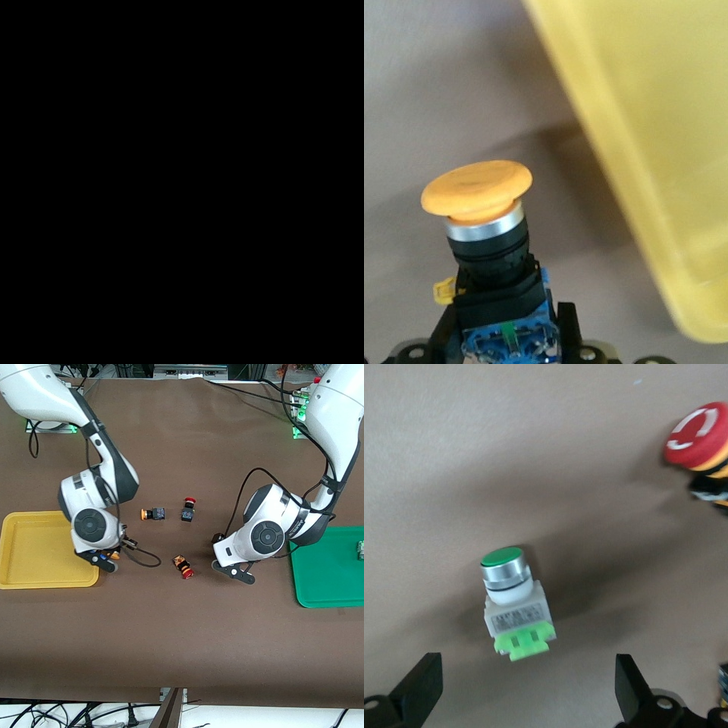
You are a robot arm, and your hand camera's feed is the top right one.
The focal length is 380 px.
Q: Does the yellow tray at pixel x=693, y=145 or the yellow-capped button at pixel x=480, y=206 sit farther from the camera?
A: The yellow tray
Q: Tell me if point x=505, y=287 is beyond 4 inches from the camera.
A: Yes
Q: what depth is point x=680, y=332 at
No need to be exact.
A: Roughly 10 inches
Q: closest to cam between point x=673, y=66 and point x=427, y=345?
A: Point x=427, y=345
